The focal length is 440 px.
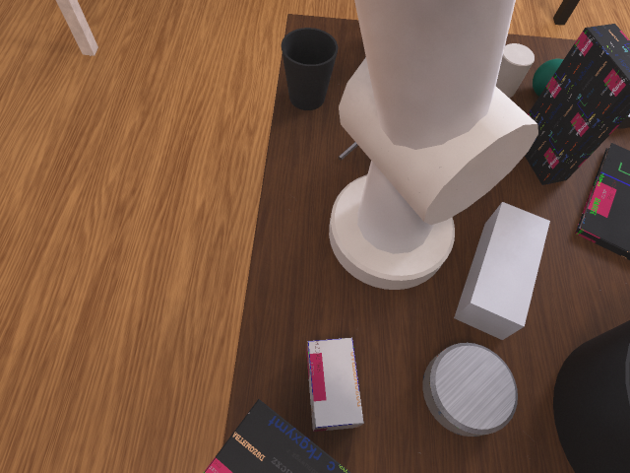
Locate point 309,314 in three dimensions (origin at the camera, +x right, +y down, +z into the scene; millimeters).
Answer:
(-6, 86, 481)

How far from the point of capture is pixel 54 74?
1552mm

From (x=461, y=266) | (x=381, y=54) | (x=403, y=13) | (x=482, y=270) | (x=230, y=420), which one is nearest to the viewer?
(x=403, y=13)

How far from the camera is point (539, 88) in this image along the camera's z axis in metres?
0.633

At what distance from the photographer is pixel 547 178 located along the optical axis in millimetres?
569

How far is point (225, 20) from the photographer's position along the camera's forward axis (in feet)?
5.704

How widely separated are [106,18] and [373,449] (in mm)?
1874

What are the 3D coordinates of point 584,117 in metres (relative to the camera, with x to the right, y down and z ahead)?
(0.303, -0.133, 0.493)

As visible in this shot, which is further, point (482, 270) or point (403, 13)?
point (482, 270)

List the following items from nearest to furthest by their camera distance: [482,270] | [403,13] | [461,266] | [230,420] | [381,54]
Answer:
[403,13]
[381,54]
[230,420]
[482,270]
[461,266]

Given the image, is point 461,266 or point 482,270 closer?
point 482,270

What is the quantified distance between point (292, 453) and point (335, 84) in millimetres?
539

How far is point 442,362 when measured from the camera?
430 mm

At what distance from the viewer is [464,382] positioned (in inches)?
16.58

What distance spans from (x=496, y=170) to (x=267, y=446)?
0.879 feet

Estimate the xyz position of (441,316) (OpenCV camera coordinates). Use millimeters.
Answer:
(141, 89, 488)

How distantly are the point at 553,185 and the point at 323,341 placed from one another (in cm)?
38.6

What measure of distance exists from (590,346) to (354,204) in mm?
281

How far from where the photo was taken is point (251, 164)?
1.412m

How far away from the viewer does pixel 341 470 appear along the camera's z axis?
0.771ft

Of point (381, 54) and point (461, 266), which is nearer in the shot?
point (381, 54)

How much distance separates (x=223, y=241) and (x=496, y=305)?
94.6 cm

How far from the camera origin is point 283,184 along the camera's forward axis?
0.561m
